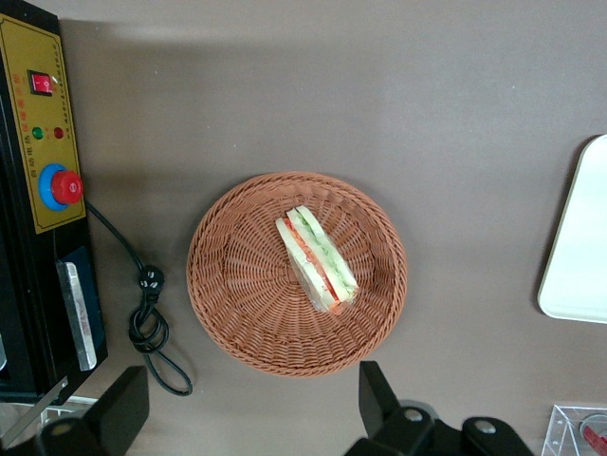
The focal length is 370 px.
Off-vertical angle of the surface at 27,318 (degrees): 23
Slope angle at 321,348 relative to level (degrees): 58
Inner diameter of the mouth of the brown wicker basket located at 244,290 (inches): 11
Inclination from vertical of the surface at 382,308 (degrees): 31
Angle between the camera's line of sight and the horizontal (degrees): 76
